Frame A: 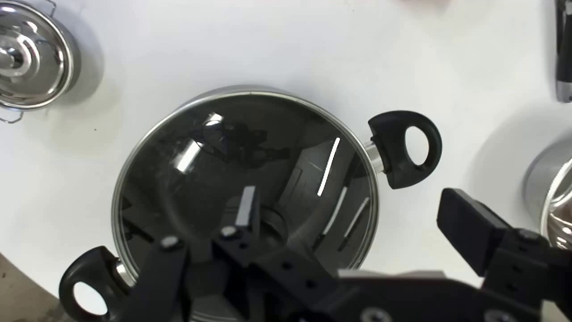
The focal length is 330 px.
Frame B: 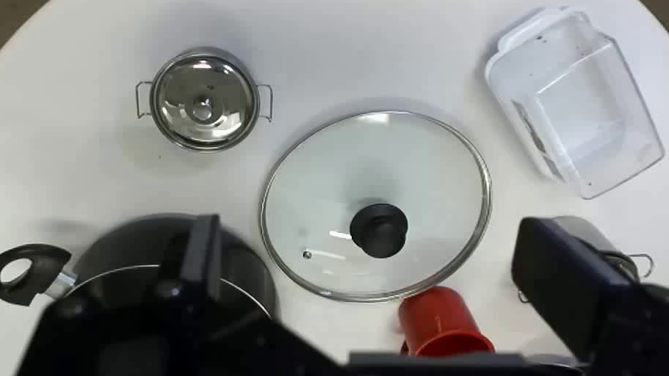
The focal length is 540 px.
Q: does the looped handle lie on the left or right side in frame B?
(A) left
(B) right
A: (A) left
